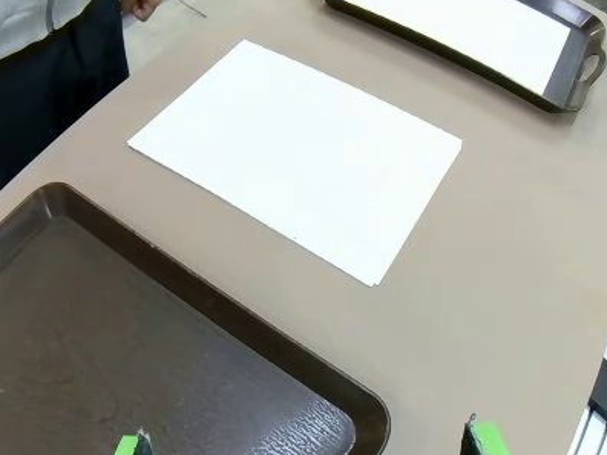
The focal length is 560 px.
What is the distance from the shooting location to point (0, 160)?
745mm

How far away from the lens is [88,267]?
47.5cm

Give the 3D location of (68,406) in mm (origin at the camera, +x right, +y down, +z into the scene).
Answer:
(-191, 143, 404)

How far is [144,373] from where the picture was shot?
1.399 ft

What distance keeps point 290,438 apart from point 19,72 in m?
0.581

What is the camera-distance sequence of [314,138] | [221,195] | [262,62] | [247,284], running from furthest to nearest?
[262,62]
[314,138]
[221,195]
[247,284]

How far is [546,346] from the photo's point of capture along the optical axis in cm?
47.4

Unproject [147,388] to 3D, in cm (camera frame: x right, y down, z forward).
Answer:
(-12.5, 12.8, 42.0)

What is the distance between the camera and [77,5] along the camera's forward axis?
0.663 m

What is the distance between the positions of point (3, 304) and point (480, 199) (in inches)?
18.88

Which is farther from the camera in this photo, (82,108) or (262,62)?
(82,108)

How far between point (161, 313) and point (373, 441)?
0.205 m

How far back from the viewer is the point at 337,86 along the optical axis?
635 mm

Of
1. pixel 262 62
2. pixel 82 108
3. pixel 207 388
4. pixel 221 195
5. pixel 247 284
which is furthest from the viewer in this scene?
pixel 82 108

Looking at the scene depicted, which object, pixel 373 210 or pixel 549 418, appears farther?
pixel 373 210

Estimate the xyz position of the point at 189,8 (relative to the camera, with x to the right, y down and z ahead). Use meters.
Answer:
(-0.463, -0.910, 2.137)

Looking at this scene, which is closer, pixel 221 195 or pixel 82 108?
pixel 221 195

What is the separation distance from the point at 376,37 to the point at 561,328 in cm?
42.9

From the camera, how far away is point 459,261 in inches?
20.37

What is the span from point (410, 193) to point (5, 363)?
41.7 centimetres

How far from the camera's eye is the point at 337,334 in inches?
18.33

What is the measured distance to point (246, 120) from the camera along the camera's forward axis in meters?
0.593

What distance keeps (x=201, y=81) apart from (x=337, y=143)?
0.580 feet
